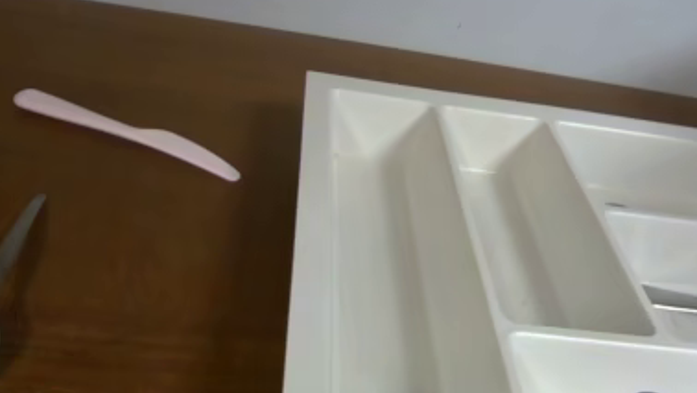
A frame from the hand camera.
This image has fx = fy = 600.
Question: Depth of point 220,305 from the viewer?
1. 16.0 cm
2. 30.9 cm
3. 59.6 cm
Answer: 2. 30.9 cm

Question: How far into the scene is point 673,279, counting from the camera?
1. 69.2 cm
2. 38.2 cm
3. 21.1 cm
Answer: 2. 38.2 cm

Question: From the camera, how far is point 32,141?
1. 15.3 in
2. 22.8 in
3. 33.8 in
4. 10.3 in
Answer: 1. 15.3 in

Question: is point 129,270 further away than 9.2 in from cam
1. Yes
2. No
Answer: 1. Yes

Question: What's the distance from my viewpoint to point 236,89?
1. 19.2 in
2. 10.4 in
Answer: 1. 19.2 in

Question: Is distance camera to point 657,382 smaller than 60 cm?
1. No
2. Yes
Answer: 2. Yes

